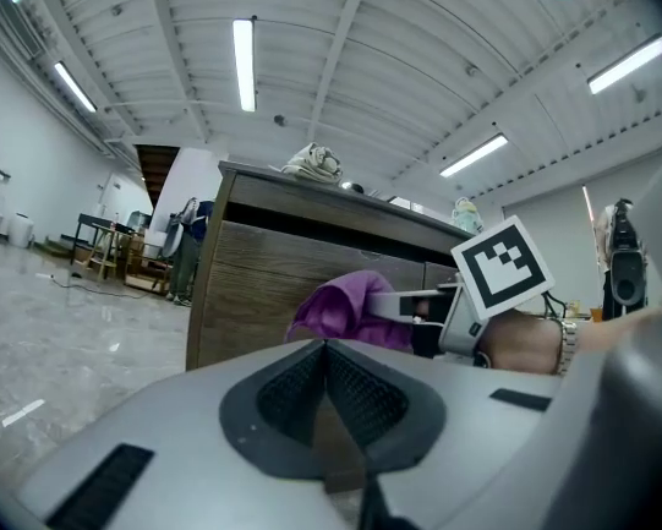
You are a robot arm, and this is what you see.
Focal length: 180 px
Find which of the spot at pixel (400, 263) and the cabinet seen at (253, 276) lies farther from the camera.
the spot at pixel (400, 263)
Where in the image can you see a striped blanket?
no striped blanket visible
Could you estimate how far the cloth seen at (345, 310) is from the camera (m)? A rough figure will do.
0.2 m
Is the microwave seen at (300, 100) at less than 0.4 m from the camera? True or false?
can't see any microwave
